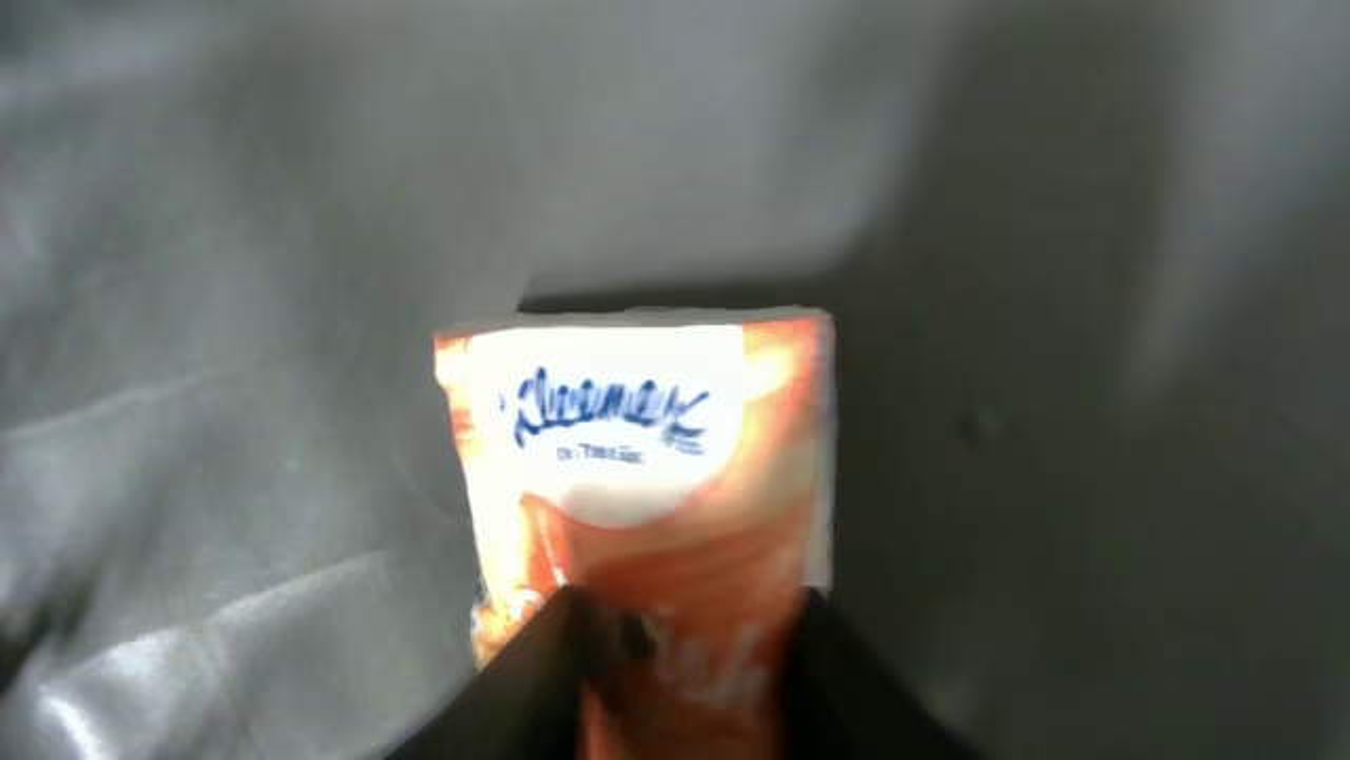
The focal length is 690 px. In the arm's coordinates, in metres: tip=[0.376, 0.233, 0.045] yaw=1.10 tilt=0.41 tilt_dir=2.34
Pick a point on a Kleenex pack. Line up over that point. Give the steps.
Kleenex pack: pixel (642, 442)
Where the gripper would land: (673, 623)
Error right in the picture ≈ -0.006 m
Error up in the picture ≈ 0.027 m
Picture right, in the arm's axes = (cos(yaw), sin(yaw)) = (cos(1.10), sin(1.10)) = (0.454, 0.891)
Picture up, in the arm's axes = (-sin(yaw), cos(yaw)) = (-0.891, 0.454)
Move = error right * picture right + error up * picture up = -0.006 * (0.454, 0.891) + 0.027 * (-0.891, 0.454) = (-0.027, 0.007) m
Goal = tip + move = (0.376, 0.233) + (-0.027, 0.007) = (0.349, 0.240) m
Length of the move = sqrt((-0.027)^2 + 0.007^2) = 0.028 m
Lined up before the move (within 0.02 m)? 0.028 >= 0.02, so no
